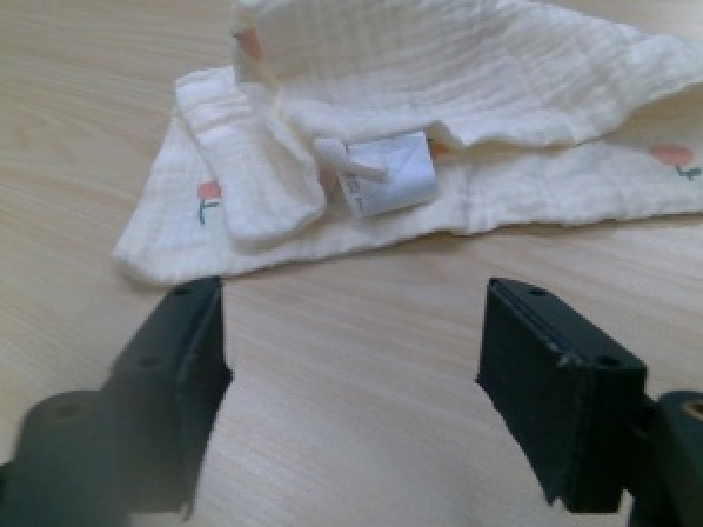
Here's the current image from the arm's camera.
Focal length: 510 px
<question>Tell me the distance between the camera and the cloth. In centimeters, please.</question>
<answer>21.4 cm</answer>
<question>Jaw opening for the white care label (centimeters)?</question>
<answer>3.5 cm</answer>
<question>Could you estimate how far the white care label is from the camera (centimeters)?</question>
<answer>18.2 cm</answer>
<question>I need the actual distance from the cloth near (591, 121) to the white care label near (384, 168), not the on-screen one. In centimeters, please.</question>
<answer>10.1 cm</answer>
